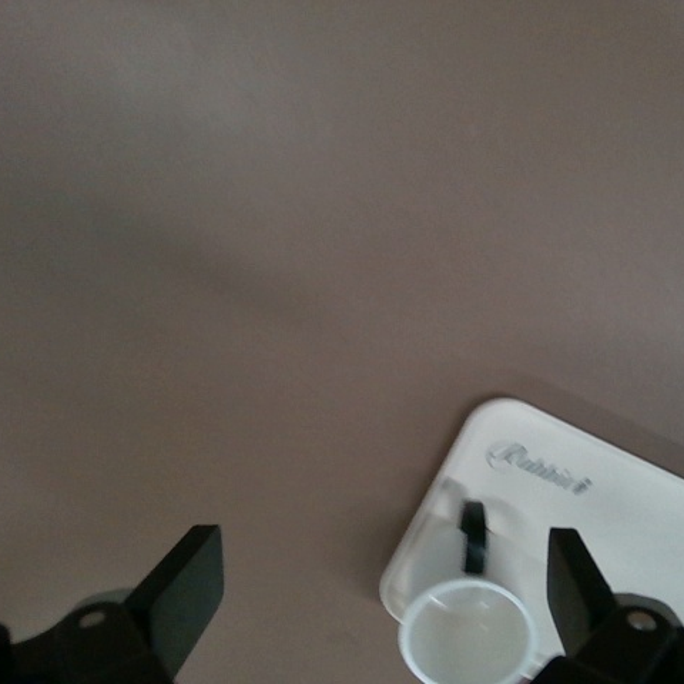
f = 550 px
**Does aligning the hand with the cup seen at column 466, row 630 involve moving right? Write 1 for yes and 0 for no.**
1

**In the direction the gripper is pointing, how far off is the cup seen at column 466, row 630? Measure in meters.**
Approximately 0.250 m

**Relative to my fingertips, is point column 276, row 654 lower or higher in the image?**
Lower

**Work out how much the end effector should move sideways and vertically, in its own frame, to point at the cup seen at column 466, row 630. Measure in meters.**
0.047 m right, 0.181 m down

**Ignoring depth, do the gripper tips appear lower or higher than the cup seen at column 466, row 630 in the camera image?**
Higher

